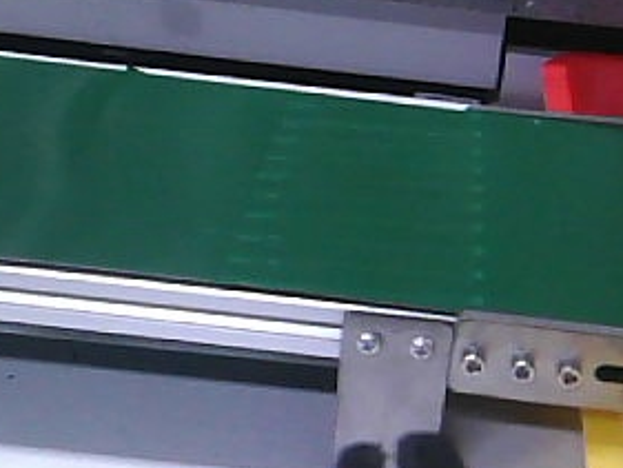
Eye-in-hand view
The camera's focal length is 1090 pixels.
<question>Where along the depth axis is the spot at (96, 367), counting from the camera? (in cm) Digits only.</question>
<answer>40.4</answer>
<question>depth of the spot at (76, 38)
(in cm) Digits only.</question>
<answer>65.7</answer>
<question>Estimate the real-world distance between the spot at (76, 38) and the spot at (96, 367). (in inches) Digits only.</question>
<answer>12.1</answer>
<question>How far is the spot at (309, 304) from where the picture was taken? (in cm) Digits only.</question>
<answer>32.4</answer>
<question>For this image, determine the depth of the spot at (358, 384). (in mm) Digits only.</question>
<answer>333</answer>
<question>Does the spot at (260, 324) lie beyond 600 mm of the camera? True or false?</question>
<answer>False</answer>
